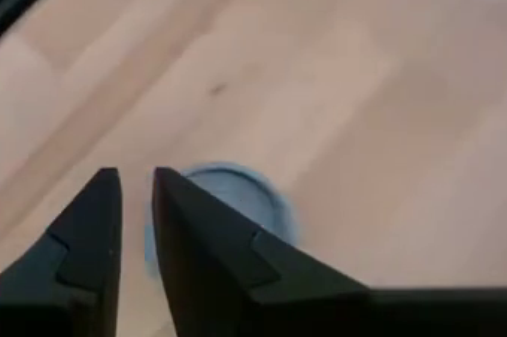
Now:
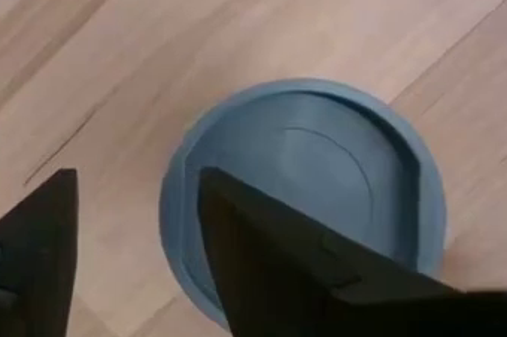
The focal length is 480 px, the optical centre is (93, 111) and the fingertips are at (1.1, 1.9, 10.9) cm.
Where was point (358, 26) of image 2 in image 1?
[262, 142]
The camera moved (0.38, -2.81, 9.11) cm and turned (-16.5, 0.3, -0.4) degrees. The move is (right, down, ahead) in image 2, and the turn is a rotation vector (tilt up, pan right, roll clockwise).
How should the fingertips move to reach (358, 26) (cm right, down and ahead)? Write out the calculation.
In image 1: (262, 142)
Lens distortion: small
With the camera's turn undone = (262, 142) rotated by (16.5, -0.3, 0.4) degrees = (263, 3)
Parallax in x = 263 − 358 = -95 px
Pixels from centre = 263 − 93 = 170 px
Depth = (focal length × move right − pixels from centre × move ahead) / parallax = (480 × 0.38 − 170 × 9.11) / (-95) = (182.4 − 1548.7) / (-95) = -1366.3 / (-95) = 14.4 cm
Right of the camera = (x − centre x) × depth / focal length = (358 − 93) × 14.4 / 480 = 8.0 cm
Down from the camera = (y − centre y) × depth / focal length = (26 − 111) × 14.4 / 480 = -2.5 cm
Offset = (right, down, depth) − fingertips = (8.0, -2.5, 14.4) − (1.1, 1.9, 10.9) = (6.9, -4.4, 3.5) cm
Between the fingers? no
